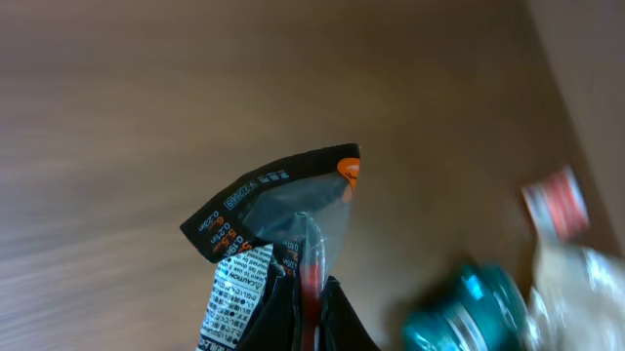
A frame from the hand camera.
- the camera and the point at column 598, row 162 less than 40 inches apart? Return JSON.
- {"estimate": true}
- Say whether the point at column 137, row 336 sits closer to the lens than the point at column 430, row 53 does. Return JSON.
- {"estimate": true}
- Which is closest to the camera between the point at column 442, row 75 and the point at column 367, row 124? Return JSON.
- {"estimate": "point at column 367, row 124"}
- Estimate the camera's range to the point at column 134, row 187. Answer in inches. Return JSON.
- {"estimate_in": 10.1}
